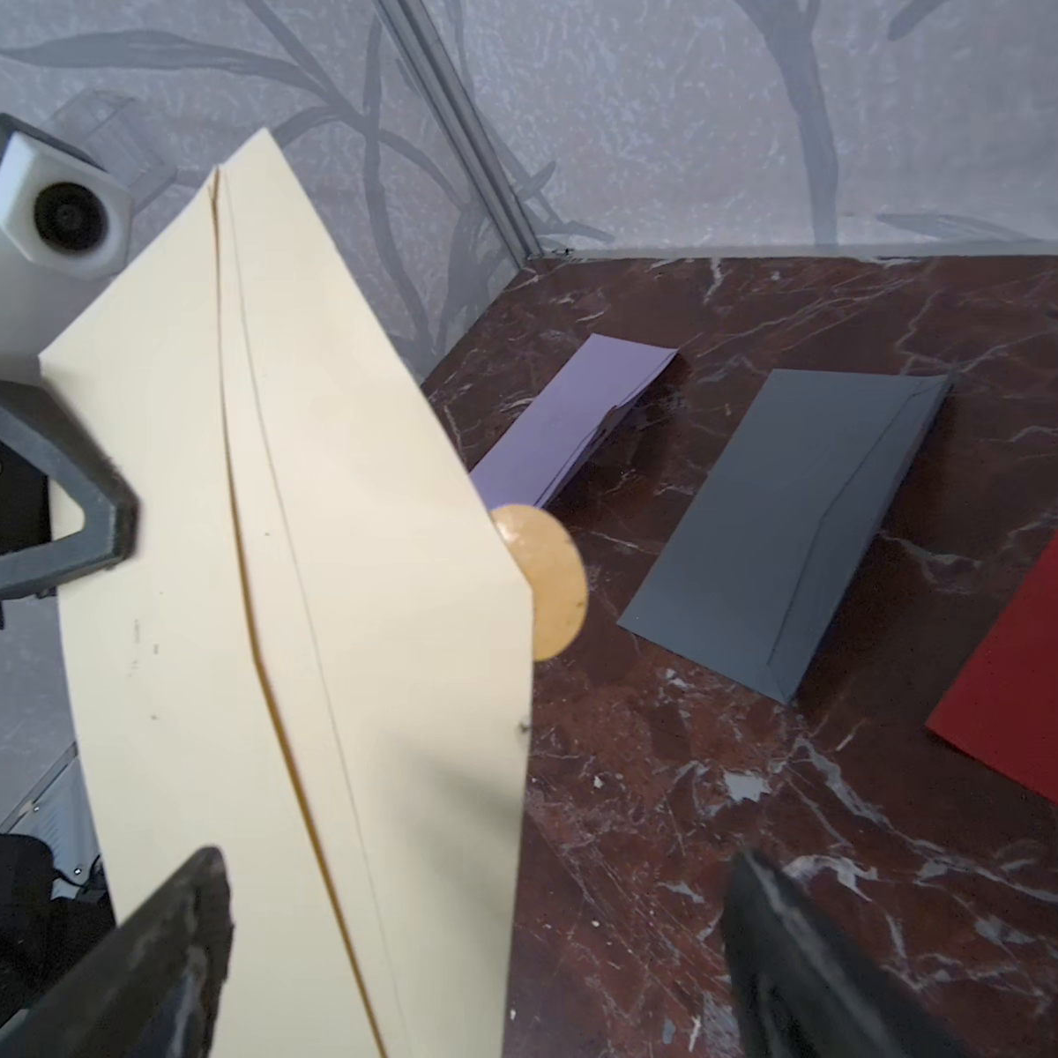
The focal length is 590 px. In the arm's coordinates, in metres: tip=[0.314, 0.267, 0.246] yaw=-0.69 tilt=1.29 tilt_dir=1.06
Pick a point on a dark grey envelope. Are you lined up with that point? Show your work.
Dark grey envelope: pixel (800, 530)
Spot straight below the gripper: (524, 900)
Error right in the picture ≈ 0.088 m
Error up in the picture ≈ 0.225 m
Picture right, in the arm's axes = (cos(yaw), sin(yaw)) = (cos(-0.69), sin(-0.69)) = (0.771, -0.637)
Picture up, in the arm's axes = (-sin(yaw), cos(yaw)) = (0.637, 0.771)
Move = error right * picture right + error up * picture up = 0.088 * (0.771, -0.637) + 0.225 * (0.637, 0.771) = (0.211, 0.117) m
Target = tip + move = (0.314, 0.267) + (0.211, 0.117) = (0.525, 0.384) m
Length of the move = sqrt(0.211^2 + 0.117^2) = 0.241 m
Lined up (within 0.02 m)? 0.241 >= 0.02, so no
